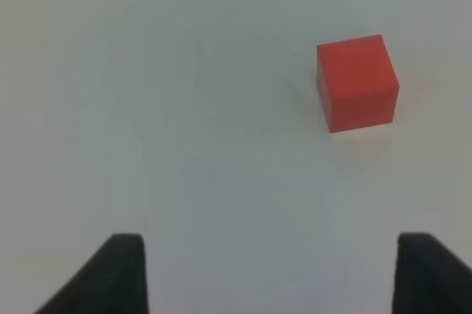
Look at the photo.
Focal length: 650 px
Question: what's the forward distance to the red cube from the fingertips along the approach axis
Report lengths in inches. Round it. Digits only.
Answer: 9

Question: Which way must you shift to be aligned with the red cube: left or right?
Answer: right

